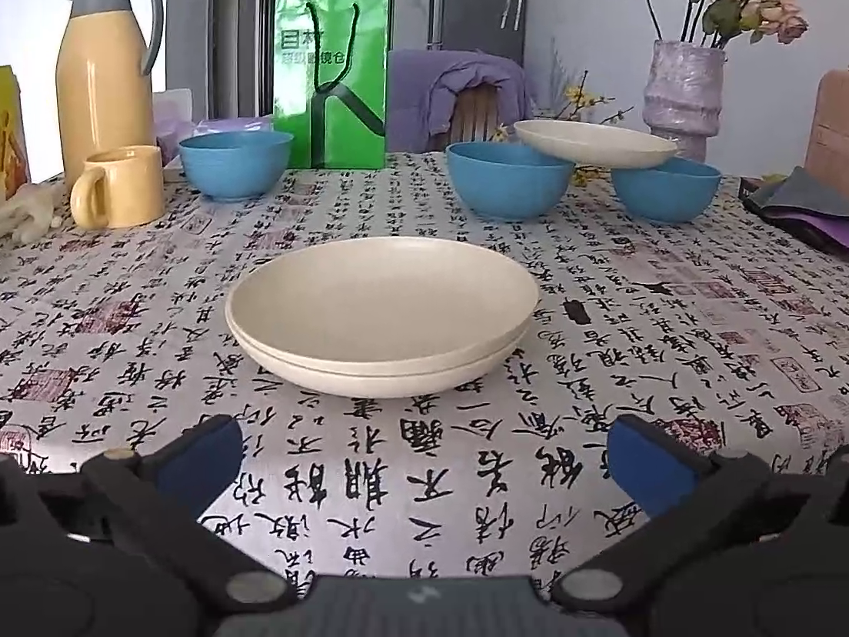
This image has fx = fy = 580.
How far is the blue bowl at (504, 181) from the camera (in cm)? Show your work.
Physical span ~ 13.0 cm
Opposite edges: (450, 178), (568, 185)
Span in pixels = sqrt((568 - 450)**2 + (185 - 178)**2) = 118 px
Depth = focal length * physical span / span in pixels = 580 * 13.0 / 118 = 63.9 cm
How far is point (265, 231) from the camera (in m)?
0.572
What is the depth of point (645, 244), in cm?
59.1
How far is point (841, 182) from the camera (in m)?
0.693
